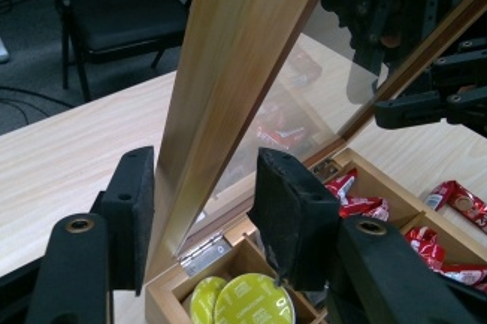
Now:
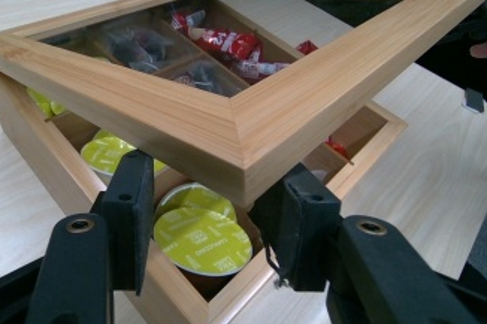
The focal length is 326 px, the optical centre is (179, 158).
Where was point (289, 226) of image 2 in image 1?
on the gripper
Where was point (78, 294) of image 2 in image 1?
on the gripper
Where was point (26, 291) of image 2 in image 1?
on the gripper
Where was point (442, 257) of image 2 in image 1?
out of view
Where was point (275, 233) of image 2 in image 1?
on the gripper
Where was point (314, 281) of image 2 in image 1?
on the gripper
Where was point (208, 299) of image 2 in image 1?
out of view
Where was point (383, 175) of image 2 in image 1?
out of view
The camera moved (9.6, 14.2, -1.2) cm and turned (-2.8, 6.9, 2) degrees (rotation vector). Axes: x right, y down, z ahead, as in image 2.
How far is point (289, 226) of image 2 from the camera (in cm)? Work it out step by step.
In image 1: it moves with the camera, so can't triangulate
Estimated depth: about 8.1 cm
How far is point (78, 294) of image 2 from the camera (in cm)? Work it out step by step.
In image 1: it moves with the camera, so can't triangulate
Estimated depth: about 5.3 cm
